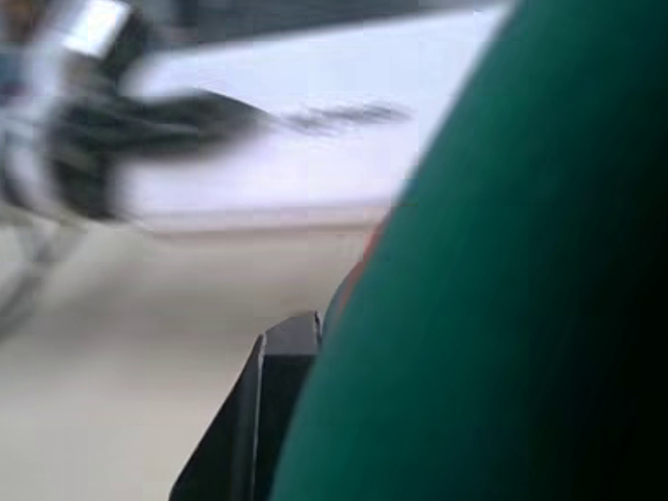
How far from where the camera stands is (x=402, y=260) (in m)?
0.058

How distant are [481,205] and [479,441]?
0.71 inches

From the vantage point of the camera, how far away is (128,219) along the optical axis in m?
0.310

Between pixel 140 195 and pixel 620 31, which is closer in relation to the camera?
pixel 620 31

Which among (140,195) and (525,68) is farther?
(140,195)

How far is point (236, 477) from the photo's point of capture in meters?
0.068

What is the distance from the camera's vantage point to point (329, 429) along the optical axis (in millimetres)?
58

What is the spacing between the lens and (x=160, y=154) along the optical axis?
0.304m

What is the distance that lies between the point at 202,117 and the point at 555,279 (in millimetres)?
268

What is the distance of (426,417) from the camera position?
51 mm

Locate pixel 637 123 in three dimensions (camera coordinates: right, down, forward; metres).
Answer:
(0.021, -0.009, 0.048)

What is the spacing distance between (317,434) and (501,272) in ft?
0.072

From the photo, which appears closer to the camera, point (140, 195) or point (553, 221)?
point (553, 221)

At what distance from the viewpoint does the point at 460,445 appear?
0.165ft

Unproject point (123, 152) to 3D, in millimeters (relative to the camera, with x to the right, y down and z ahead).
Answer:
(-96, -45, 306)

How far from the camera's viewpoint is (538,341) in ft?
0.161

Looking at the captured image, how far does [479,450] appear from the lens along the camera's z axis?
0.050 m

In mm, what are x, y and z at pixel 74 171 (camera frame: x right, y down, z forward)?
(-119, -36, 308)

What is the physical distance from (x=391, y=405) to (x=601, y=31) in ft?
0.105

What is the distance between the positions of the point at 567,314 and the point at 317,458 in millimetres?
24
